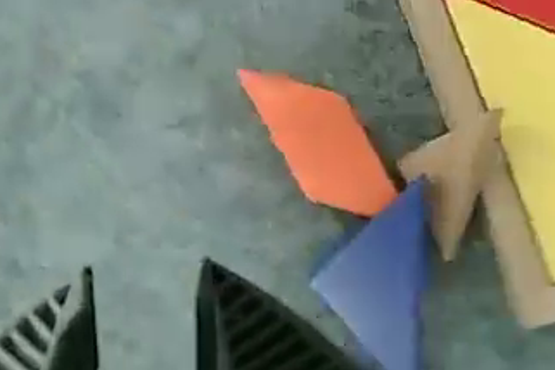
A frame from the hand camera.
**Consider two statements: the flat orange wooden parallelogram is to the right of the tan triangle at (462, 170), and the flat orange wooden parallelogram is to the left of the tan triangle at (462, 170). Which statement fails, the second claim or the first claim?**
The first claim

**If you cropped rows off the bottom of the photo one at a time, which of the blue triangle at (381, 275) or the flat orange wooden parallelogram would disappear first?**
The blue triangle

**Sweeping your eyes left to right across the picture, which one do you see second, the tan triangle at (462, 170) or the flat orange wooden parallelogram?**
The tan triangle

**Sweeping a ruler's edge bottom-to-top across the picture, which object does it meet first, the blue triangle at (381, 275) or the tan triangle at (462, 170)?**
The blue triangle

